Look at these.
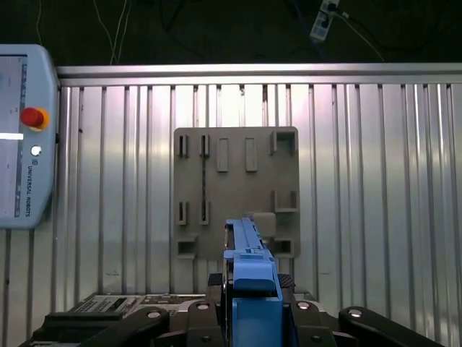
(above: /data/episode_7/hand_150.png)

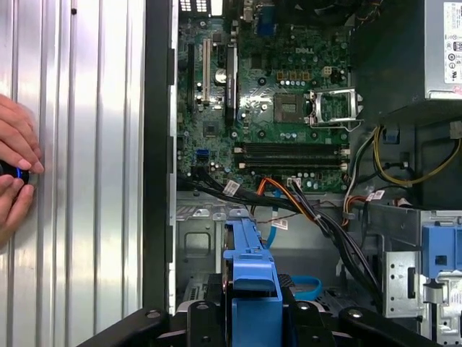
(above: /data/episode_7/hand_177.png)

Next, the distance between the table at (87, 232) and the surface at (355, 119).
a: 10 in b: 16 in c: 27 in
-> b: 16 in
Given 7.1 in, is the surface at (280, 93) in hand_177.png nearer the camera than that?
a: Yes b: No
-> b: No
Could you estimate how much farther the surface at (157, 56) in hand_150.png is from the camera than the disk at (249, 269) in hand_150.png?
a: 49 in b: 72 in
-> a: 49 in
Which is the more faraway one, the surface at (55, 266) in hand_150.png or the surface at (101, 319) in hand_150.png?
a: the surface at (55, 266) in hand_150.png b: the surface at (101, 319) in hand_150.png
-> a: the surface at (55, 266) in hand_150.png
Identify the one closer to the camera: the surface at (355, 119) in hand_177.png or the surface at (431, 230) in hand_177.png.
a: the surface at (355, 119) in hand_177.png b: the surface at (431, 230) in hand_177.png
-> b: the surface at (431, 230) in hand_177.png
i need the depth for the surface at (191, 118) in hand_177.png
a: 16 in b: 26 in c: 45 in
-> a: 16 in
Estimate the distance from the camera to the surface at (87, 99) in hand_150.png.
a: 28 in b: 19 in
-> b: 19 in
